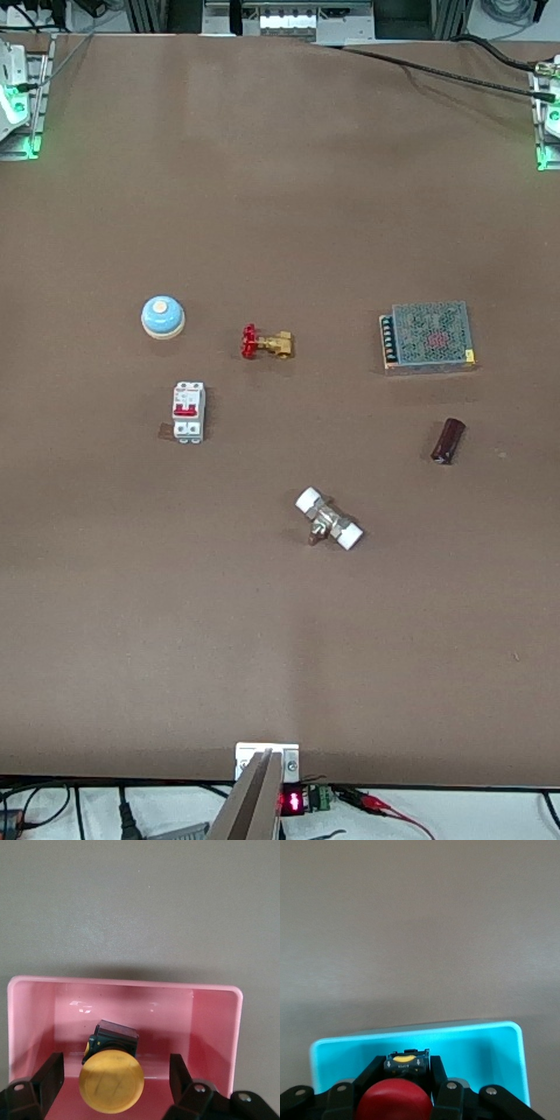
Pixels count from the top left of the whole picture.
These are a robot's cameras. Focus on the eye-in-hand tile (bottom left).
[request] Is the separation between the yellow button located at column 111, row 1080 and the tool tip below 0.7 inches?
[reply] Nope.
